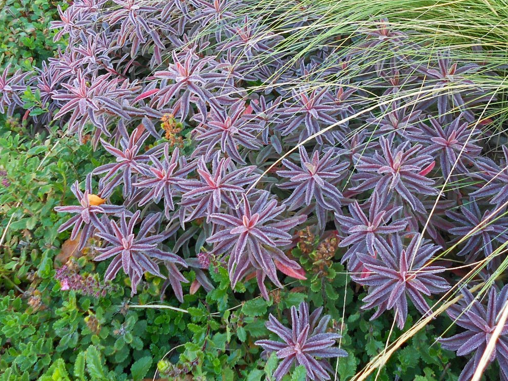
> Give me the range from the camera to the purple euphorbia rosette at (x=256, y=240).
573 mm
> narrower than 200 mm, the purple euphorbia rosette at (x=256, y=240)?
yes
